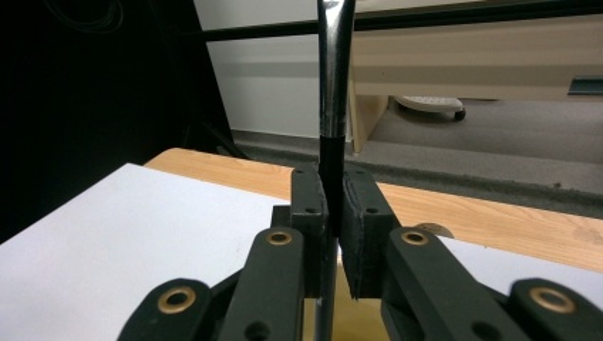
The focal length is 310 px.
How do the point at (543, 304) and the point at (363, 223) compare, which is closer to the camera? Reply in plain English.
The point at (543, 304) is in front.

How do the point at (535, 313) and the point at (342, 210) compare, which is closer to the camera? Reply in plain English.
The point at (535, 313) is in front.

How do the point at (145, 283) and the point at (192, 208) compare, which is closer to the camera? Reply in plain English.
The point at (145, 283) is in front.

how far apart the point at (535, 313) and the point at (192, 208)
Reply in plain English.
Somewhere around 43.5 cm.

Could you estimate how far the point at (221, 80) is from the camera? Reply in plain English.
168.1 cm.

